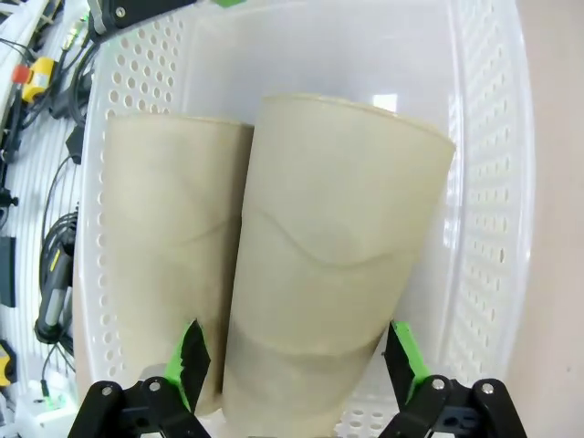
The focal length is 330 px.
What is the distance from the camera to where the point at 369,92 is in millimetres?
205

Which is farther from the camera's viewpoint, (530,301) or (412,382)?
(530,301)

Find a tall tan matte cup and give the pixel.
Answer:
(338, 265)

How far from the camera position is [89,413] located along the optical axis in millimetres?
69

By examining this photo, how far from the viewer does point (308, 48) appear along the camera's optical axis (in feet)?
0.722

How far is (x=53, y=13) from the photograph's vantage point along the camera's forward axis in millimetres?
571

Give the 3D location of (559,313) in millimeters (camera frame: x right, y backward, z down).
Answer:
(172, -159, 55)

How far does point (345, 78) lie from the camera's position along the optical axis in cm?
21.1

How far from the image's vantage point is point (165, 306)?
0.445 ft

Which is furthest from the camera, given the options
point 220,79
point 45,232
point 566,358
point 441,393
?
point 45,232

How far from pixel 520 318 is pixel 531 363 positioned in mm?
34

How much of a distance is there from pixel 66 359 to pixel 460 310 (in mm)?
593

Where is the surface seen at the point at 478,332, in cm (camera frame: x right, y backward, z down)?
(11.3, -17.4, 6.4)

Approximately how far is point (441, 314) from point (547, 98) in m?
0.170

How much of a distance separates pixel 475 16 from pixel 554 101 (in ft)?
0.283

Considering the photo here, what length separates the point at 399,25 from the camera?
0.203m

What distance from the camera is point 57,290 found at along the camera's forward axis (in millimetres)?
405

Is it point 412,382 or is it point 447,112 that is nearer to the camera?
point 412,382
